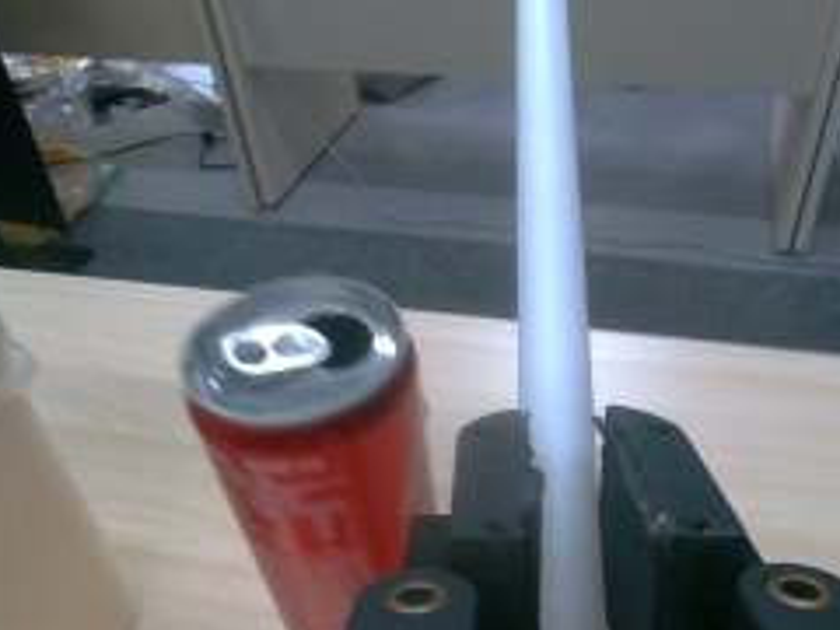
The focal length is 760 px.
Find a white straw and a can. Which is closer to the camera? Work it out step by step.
White straw: pixel (551, 327), depth ≈ 11.0 cm
Can: pixel (306, 470), depth ≈ 17.5 cm
Comparison: 11.0 < 17.5
Closer to the camera: white straw
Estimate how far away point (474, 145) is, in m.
1.968
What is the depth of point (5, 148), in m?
1.371
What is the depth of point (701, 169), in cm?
185.1
